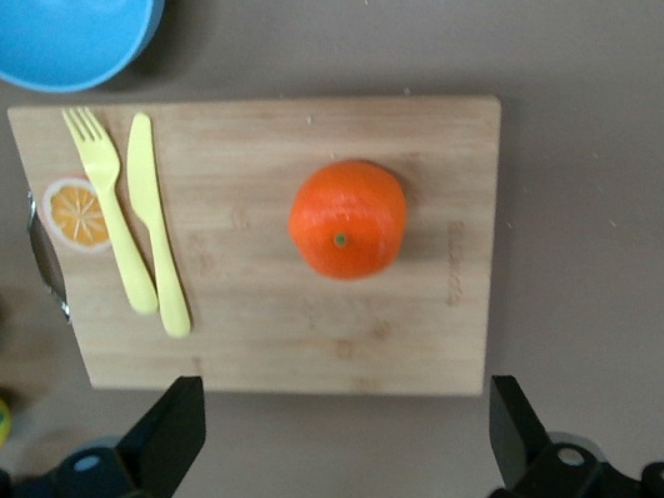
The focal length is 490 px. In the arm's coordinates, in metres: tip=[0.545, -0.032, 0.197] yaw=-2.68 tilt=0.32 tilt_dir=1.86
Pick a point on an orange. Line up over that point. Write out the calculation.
Orange: at (348, 209)
Spot straight below the gripper: (372, 221)
Offset right in the image: about -0.014 m
Offset up in the image: about 0.007 m
Image right, in the arm's axes = (cos(yaw), sin(yaw)) = (cos(-2.68), sin(-2.68)) = (-0.895, -0.445)
Image up, in the arm's axes = (-sin(yaw), cos(yaw)) = (0.445, -0.895)
Move = offset right * image right + offset up * image up = -0.014 * (-0.895, -0.445) + 0.007 * (0.445, -0.895) = (0.016, 0.000) m
Goal = tip + move = (0.545, -0.032) + (0.016, 0.000) = (0.561, -0.032) m
Length of the move = sqrt(0.016^2 + 0.000^2) = 0.016 m
Lined up already (within 0.02 m)? 0.016 < 0.02, so yes
